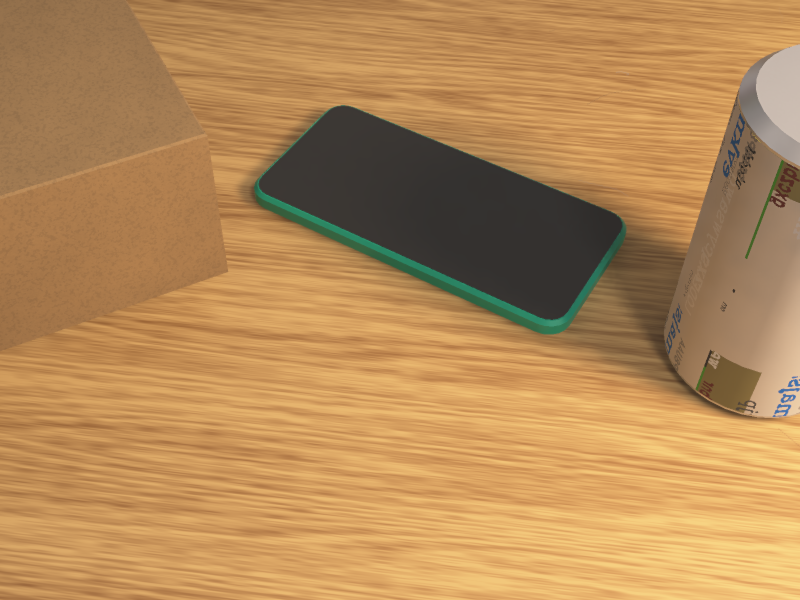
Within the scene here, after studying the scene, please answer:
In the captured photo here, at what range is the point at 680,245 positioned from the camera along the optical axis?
45.3 cm

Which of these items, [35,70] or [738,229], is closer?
[738,229]

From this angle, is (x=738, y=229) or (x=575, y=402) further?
(x=575, y=402)

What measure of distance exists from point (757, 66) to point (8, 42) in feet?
0.896

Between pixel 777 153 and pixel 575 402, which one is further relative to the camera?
pixel 575 402

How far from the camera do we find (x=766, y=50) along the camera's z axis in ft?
1.778

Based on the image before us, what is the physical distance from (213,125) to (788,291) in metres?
0.270

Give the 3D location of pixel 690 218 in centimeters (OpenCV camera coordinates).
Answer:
(12.4, -3.5, 46.4)

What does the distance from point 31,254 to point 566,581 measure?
8.47 inches

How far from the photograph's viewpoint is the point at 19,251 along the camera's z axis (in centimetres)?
38.1

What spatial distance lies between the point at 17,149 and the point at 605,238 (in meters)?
0.228

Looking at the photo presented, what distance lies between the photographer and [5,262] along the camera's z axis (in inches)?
15.02

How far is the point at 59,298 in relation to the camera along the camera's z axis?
1.330ft

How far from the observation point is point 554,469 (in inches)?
15.01

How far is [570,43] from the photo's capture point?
0.543m

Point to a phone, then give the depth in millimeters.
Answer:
(445, 217), 450 millimeters

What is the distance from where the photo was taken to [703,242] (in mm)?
365

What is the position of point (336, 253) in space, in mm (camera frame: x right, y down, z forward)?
(-26, -19, 447)
